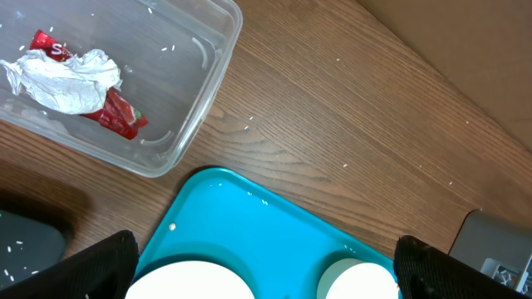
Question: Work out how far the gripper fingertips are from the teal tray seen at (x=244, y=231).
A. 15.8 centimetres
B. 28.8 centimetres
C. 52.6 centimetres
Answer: B

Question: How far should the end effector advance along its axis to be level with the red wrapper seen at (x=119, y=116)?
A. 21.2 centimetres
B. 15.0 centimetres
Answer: A

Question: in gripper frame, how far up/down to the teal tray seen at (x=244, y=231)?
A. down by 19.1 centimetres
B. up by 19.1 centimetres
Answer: A

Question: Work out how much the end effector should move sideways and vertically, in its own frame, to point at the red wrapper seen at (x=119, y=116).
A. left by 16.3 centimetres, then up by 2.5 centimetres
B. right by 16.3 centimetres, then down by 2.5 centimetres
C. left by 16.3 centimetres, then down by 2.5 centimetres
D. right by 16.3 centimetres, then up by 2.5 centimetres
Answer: C

